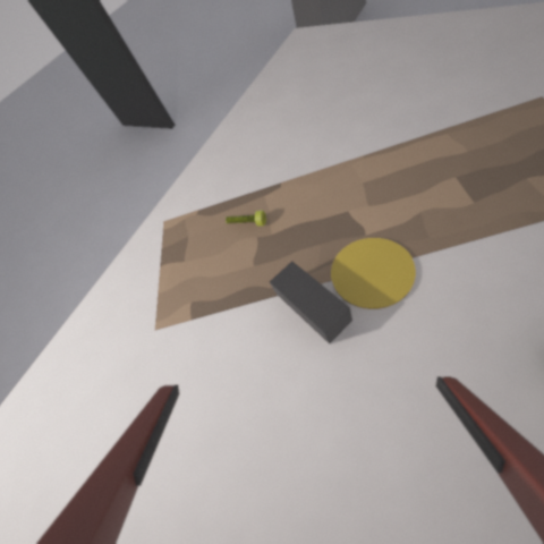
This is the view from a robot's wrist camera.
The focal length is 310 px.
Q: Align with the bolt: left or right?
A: Left.
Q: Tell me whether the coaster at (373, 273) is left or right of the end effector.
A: Right.
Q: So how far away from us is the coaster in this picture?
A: 0.373 metres.
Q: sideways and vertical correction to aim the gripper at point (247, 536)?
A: 0.041 metres to the left, 0.233 metres down.
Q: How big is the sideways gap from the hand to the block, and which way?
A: 0.025 metres to the right.
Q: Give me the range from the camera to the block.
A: 0.339 metres.
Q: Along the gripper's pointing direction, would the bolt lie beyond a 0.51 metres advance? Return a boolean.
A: False
